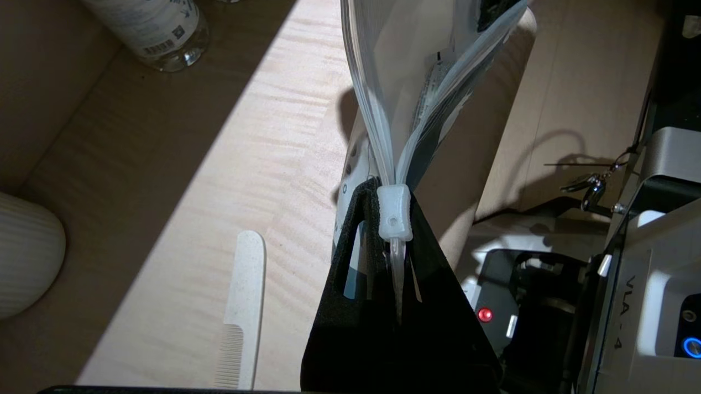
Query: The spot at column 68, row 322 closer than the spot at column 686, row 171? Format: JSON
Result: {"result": true}
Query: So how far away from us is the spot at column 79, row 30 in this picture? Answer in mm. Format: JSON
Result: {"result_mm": 312}
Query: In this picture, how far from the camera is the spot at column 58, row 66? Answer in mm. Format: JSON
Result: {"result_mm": 307}
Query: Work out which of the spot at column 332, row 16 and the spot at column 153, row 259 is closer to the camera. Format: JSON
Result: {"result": "spot at column 153, row 259"}
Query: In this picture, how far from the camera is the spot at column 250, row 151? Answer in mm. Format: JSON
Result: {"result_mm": 286}
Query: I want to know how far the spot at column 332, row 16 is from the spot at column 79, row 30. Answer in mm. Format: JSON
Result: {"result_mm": 219}
